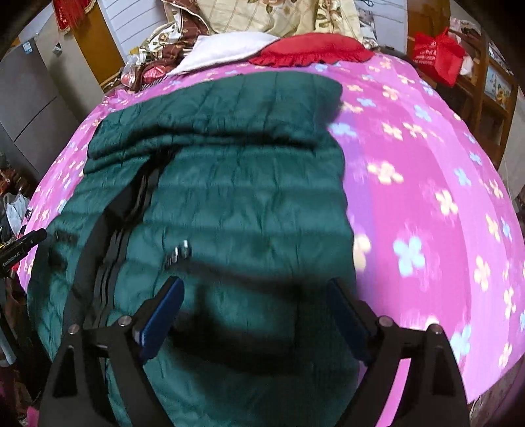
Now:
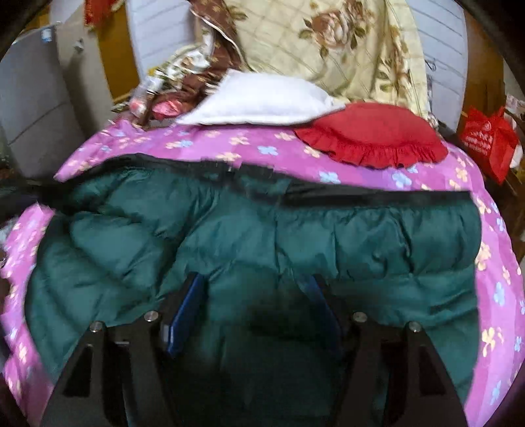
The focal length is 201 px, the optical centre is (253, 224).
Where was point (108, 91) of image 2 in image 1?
[94, 78]
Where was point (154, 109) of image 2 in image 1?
[144, 75]
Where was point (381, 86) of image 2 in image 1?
[320, 24]
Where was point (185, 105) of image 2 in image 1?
[168, 68]
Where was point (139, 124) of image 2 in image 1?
[132, 90]
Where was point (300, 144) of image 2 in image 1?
[252, 65]
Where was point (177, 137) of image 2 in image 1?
[169, 83]
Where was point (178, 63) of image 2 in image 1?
[156, 39]
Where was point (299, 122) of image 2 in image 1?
[250, 55]
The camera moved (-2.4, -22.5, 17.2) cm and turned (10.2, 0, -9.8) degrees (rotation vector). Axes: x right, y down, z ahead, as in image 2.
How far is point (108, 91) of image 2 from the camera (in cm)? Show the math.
In image 1: (94, 78)
Lens distortion: too large to triangulate
Depth by eye ≈ 89.6 cm
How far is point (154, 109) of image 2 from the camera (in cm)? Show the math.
In image 1: (144, 75)
Lens distortion: too large to triangulate
Depth by eye ≈ 64.1 cm
